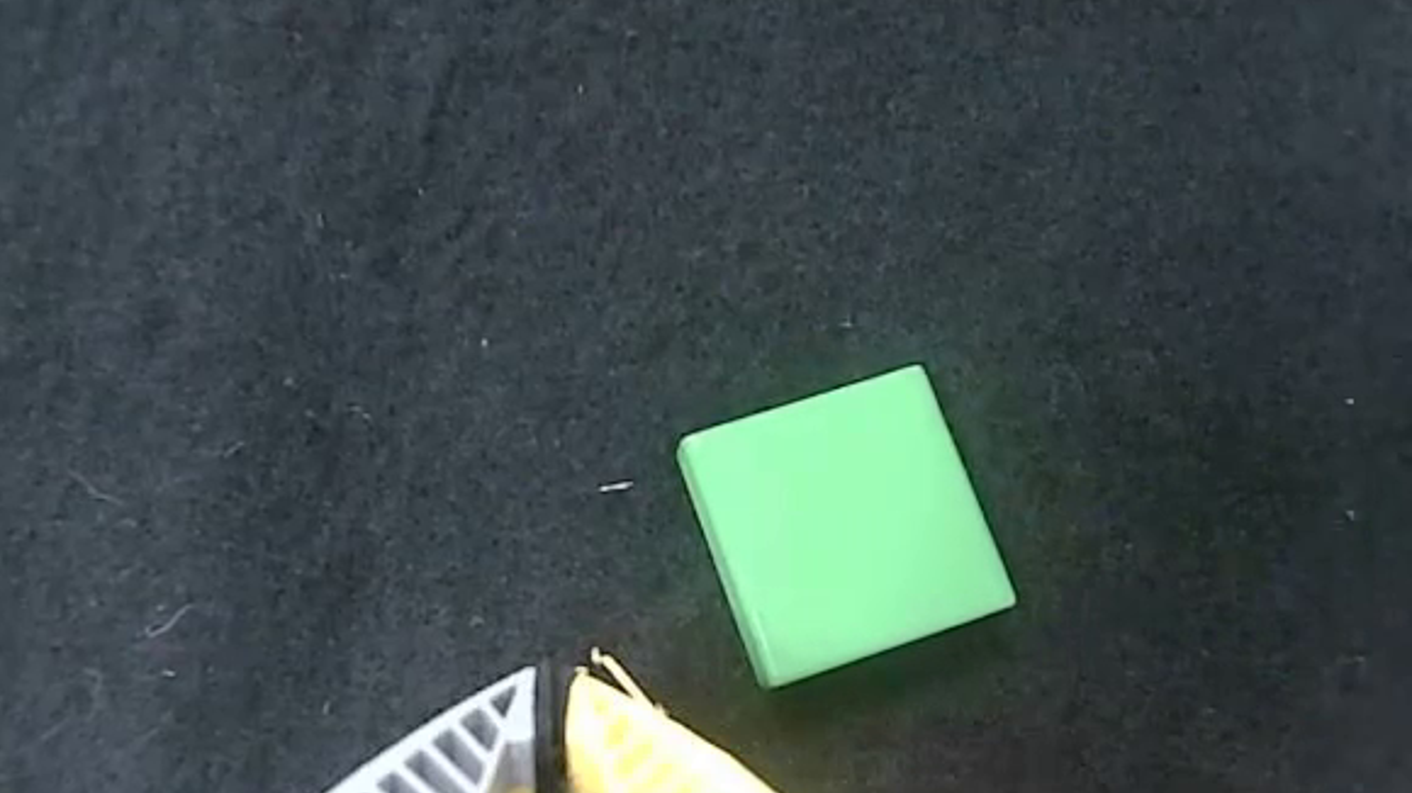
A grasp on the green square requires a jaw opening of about 35mm.
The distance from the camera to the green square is 145mm.
